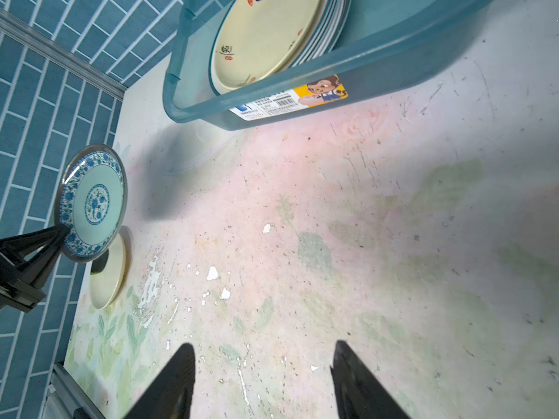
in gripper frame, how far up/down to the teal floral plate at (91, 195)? down 4.5 cm
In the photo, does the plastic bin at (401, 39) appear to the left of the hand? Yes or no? no
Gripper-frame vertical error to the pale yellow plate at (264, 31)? up 14.8 cm
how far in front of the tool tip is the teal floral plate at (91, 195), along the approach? 26.8 cm
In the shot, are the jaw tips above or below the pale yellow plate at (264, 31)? below
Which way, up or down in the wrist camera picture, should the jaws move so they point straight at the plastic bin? up
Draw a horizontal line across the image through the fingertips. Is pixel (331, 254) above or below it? above
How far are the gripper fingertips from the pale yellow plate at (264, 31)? 32.2 cm
